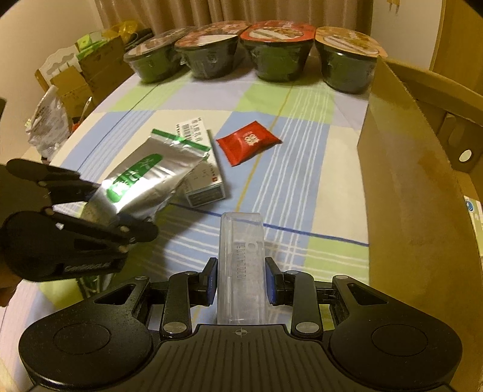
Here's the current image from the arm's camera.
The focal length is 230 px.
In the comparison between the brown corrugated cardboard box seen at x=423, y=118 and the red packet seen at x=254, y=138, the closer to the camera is the brown corrugated cardboard box.
